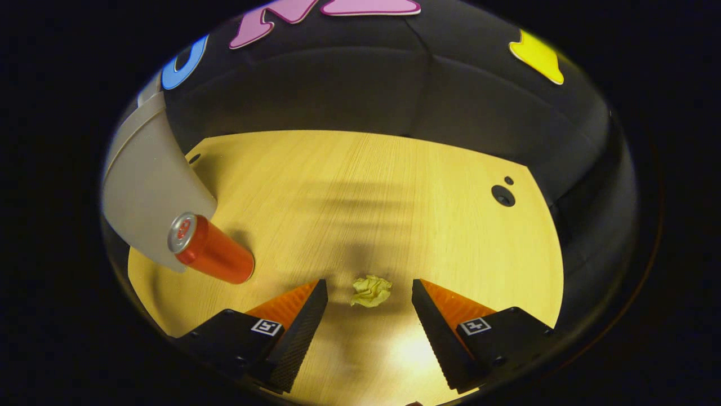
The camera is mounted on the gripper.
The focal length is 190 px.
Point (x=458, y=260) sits 22 cm from the camera.
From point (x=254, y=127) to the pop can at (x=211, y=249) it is 47 cm.
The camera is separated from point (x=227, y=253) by 15 cm.
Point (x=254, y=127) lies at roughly 42 cm from the camera.
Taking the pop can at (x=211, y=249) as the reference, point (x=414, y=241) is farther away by 12 cm.
